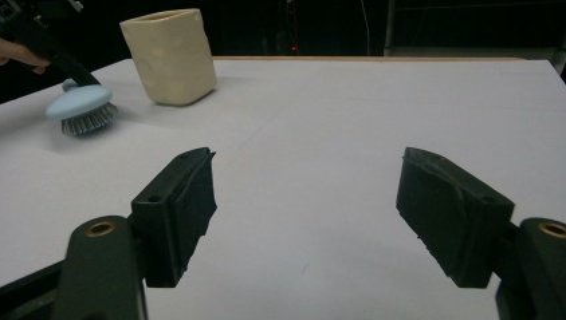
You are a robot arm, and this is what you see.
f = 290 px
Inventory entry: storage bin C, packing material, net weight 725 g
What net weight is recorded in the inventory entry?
725 g
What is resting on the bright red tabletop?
The tabletop is white rather than red, and a cream-coloured vessel and a brush are on it.
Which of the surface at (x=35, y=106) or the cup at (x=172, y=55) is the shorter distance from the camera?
The cup at (x=172, y=55)
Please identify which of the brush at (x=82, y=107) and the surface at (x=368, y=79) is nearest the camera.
The brush at (x=82, y=107)
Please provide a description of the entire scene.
Two dark gripper jaws are open above a white tabletop that is mostly empty. Towards the upper left stand a cream-coloured, cup-like vessel and a light blue brush with metallic-looking bristles, and part of a hand is visible at the left edge. The background beyond the table is dark.
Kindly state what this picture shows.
The picture shows an open dark gripper over a white table, with a cream-coloured vessel and a light blue brush towards the upper left.
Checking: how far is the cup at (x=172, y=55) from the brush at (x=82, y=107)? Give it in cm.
About 11.5 centimetres
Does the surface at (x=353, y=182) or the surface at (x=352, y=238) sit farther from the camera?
The surface at (x=353, y=182)
